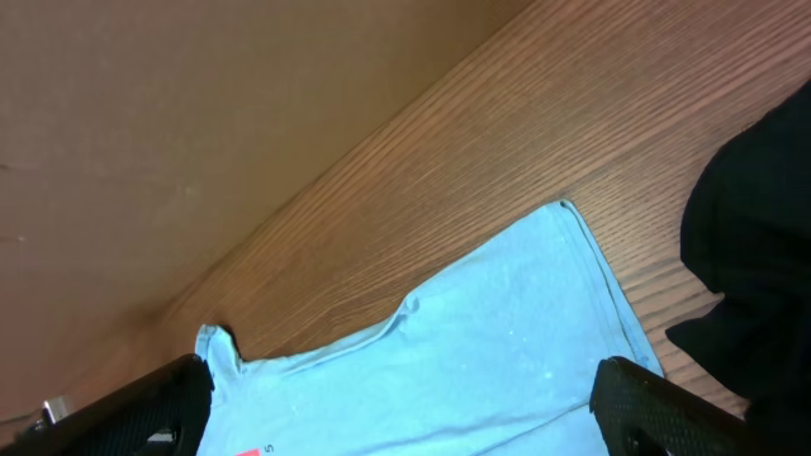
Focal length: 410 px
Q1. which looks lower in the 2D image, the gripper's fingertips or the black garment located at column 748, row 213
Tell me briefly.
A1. In the 2D image, the gripper's fingertips appear lower than the black garment located at column 748, row 213.

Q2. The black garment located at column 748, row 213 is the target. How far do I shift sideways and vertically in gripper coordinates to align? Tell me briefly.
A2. You'd move 22.6 cm to the right and 3.2 cm down.

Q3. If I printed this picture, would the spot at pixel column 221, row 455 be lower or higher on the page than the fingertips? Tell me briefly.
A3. The spot at pixel column 221, row 455 is lower in the picture.

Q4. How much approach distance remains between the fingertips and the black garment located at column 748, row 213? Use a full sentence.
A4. Along the tool axis, the black garment located at column 748, row 213 sits beyond the tool tip by 17.7 cm.

